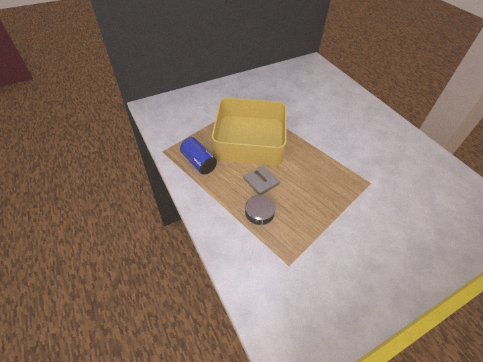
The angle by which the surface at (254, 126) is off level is 0°.
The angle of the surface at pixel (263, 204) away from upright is 90°.
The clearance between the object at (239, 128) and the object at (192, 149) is 0.8 inches.
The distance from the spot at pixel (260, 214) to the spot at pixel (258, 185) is 4.7 inches.
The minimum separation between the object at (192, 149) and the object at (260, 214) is 6.6 inches.
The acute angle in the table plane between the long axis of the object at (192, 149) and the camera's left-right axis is 51°.
